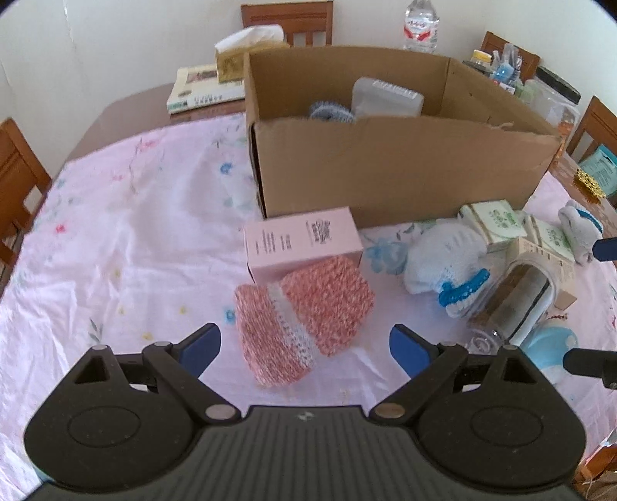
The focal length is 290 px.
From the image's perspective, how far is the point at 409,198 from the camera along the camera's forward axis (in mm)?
217

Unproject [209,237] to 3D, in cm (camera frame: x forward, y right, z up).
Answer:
(24.0, -8.2, 1.9)

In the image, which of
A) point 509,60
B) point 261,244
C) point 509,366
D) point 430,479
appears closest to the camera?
point 430,479

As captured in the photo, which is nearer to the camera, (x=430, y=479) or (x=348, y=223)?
(x=430, y=479)

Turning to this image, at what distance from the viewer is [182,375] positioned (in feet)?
0.252

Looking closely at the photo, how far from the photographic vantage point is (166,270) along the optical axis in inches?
8.57

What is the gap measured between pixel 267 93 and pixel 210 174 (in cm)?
13.4

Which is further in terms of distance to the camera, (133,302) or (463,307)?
(133,302)

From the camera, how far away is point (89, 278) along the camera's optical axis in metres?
0.210

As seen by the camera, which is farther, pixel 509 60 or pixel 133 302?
pixel 509 60

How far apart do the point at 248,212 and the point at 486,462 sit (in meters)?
0.253

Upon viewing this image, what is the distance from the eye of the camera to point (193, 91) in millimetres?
418

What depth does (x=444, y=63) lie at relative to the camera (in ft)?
1.001

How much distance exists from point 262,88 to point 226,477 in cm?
37.7

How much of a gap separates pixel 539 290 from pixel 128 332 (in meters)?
0.304

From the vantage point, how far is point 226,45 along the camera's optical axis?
1.236ft

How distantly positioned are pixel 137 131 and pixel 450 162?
0.454 meters

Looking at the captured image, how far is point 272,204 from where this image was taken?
20.1 cm

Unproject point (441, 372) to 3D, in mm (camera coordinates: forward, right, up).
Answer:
(77, 43, -35)

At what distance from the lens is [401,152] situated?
6.89 inches

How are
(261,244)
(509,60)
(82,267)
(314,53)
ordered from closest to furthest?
(261,244)
(82,267)
(314,53)
(509,60)

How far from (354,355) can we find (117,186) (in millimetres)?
318

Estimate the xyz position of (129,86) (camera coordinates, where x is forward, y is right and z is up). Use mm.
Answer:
(1006, -845, 833)
